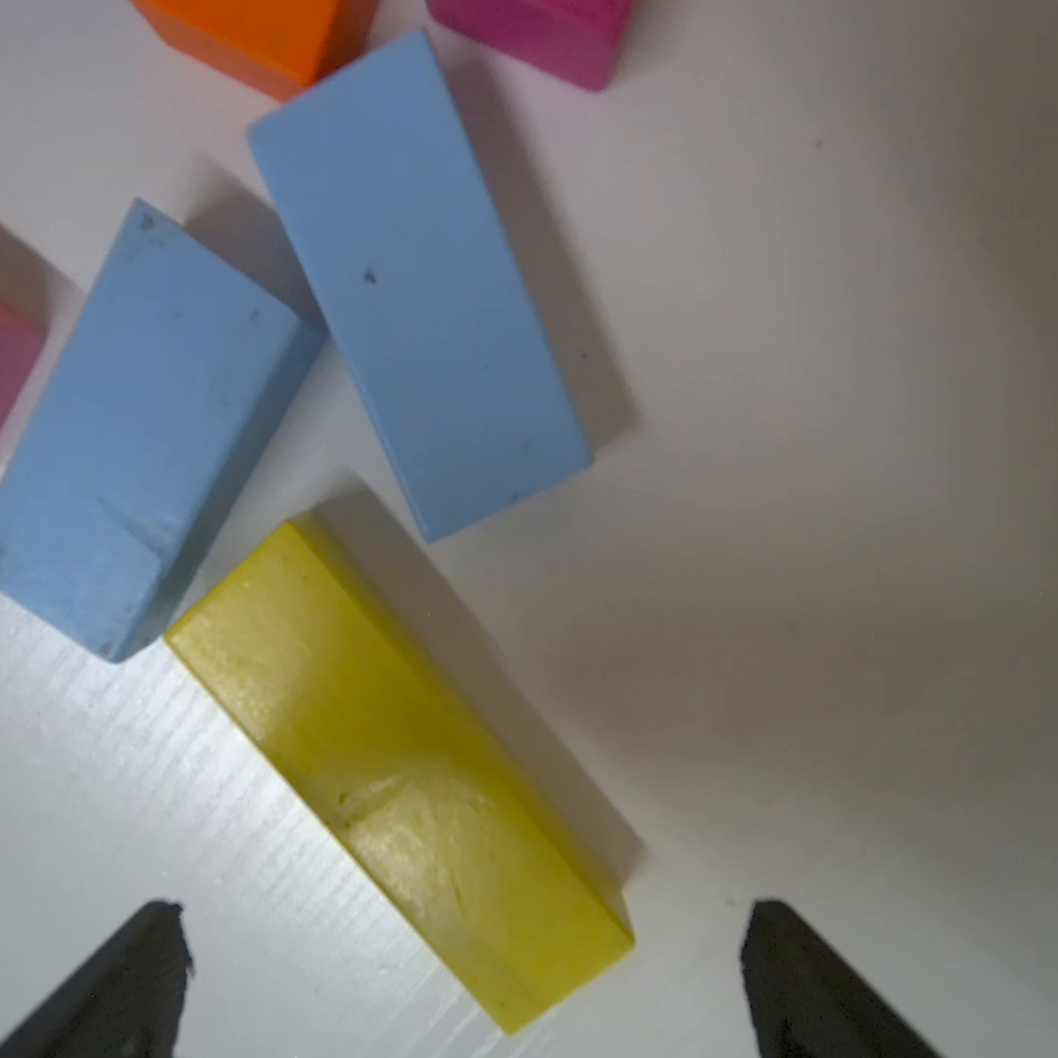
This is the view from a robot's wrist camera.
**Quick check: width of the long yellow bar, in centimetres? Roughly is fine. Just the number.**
3

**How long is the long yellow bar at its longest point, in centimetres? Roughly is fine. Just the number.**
9

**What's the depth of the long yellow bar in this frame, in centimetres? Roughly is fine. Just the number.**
11

